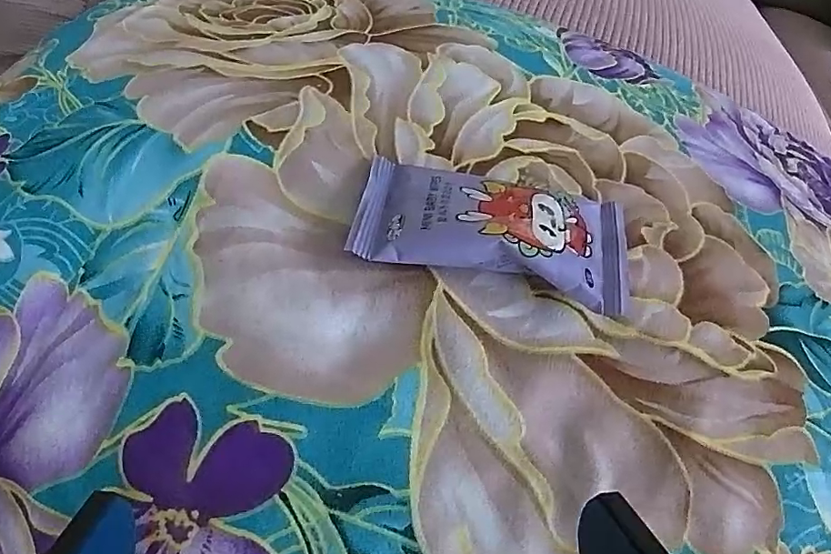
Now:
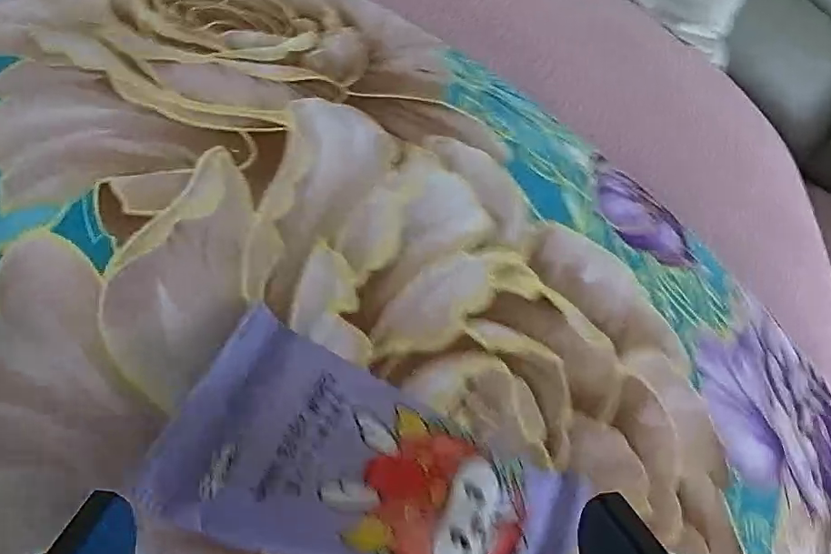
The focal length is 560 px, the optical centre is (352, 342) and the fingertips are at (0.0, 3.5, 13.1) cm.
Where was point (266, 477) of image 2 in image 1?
[424, 219]
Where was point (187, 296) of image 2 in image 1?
[332, 163]
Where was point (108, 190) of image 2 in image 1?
[252, 123]
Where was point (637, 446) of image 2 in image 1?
[652, 191]
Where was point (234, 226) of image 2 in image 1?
[340, 123]
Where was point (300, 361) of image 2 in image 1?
[416, 175]
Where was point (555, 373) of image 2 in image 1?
[576, 158]
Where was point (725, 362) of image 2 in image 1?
[705, 136]
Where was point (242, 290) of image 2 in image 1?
[362, 153]
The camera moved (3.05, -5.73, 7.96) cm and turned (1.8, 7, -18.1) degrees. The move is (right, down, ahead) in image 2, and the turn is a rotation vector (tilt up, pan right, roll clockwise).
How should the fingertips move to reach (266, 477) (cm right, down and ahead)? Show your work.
In image 1: (424, 219)
Lens distortion: small
Corrected for the turn = (424, 219) rotated by (-1.8, -7, 18.1) degrees = (387, 256)
Disparity in y = 256 - 477 = -221 px
Pixels from centre = 256 - 342 = -86 px
Depth = (focal length * move down - pixels from centre * move ahead) / disparity = (560 * (-5.73) - (-86) * 7.96) / (-221) = (-3208.8 - (-684.56)) / (-221) = -2524.24 / (-221) = 11.4 cm
Right of the camera = (x - centre x) * depth / focal length = (266 - 352) * 11.4 / 560 = -1.8 cm
Down from the camera = (y - centre y) * depth / focal length = (477 - 342) * 11.4 / 560 = 2.7 cm
From the fingertips = (right, down, depth) - fingertips = (-1.8, 2.7, 11.4) - (0.0, 3.5, 13.1) = (-1.8, -0.8, -1.7) cm
Would closing now pinch that exact spot? maybe
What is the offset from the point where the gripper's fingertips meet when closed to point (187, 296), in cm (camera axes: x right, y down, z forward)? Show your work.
In image 1: (332, 163)
Lens distortion: small
Corrected for the turn = (332, 163) rotated by (-1.8, -7, 18.1) degrees = (319, 173)
Disparity in x = 319 - 187 = 132 px
Pixels from centre = 319 - 352 = -33 px
Depth = (focal length * move right - pixels from centre * move ahead) / disparity = (560 * 3.05 - (-33) * 7.96) / 132 = (1708 - (-262.68)) / 132 = 1970.68 / 132 = 14.9 cm
Right of the camera = (x - centre x) * depth / focal length = (187 - 352) * 14.9 / 560 = -4.4 cm
Down from the camera = (y - centre y) * depth / focal length = (296 - 342) * 14.9 / 560 = -1.2 cm
From the fingertips = (right, down, depth) - fingertips = (-4.4, -1.2, 14.9) - (0.0, 3.5, 13.1) = (-4.4, -4.7, 1.8) cm
Would closing now pinch that exact spot? no
